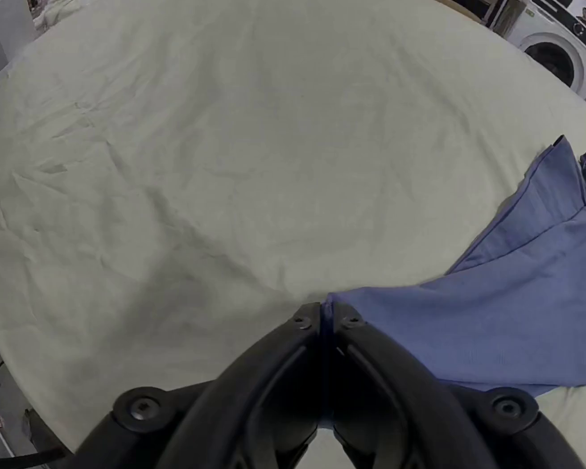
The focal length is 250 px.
How far is the point at [321, 77] away from the point at [377, 172]?
A. 2.8 centimetres B. 5.7 centimetres C. 11.4 centimetres D. 1.4 centimetres
C. 11.4 centimetres
What's the camera-distance offset of the point at [188, 120] beyond the point at [450, 309]?
A. 5.1 centimetres B. 8.9 centimetres
A. 5.1 centimetres
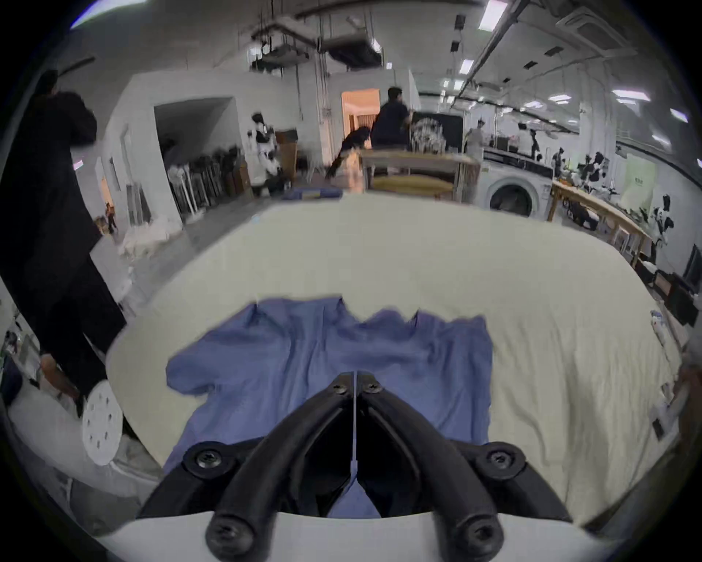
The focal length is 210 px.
How far is the point at [263, 194] away from the point at [264, 376]?
A. 1074.3 centimetres B. 633.0 centimetres C. 219.8 centimetres D. 373.0 centimetres
D. 373.0 centimetres
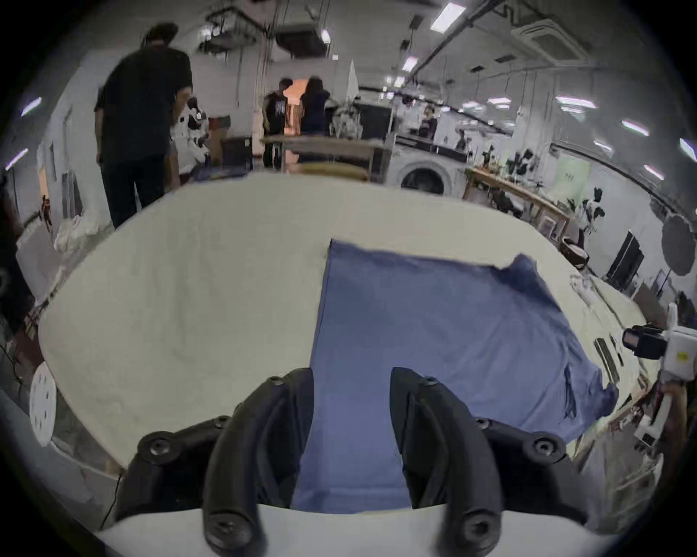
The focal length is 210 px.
How far is the point at [283, 165] away from the point at [509, 398]?
A. 418.0 centimetres B. 603.8 centimetres C. 200.4 centimetres D. 289.4 centimetres
C. 200.4 centimetres
